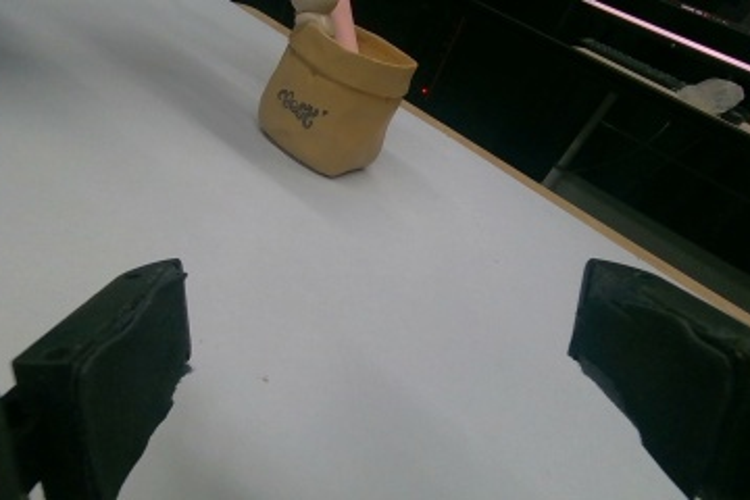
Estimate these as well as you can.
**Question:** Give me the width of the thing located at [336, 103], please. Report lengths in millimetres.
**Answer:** 78

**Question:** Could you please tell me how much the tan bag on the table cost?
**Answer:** I'm sorry, but the photo doesn't show what the bag cost.

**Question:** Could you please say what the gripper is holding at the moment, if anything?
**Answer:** Nothing, its jaws are empty.

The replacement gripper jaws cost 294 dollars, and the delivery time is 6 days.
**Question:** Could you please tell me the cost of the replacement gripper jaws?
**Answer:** The replacement gripper jaws cost 294 dollars.

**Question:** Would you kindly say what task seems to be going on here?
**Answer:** Possibly reaching toward a tan bag.

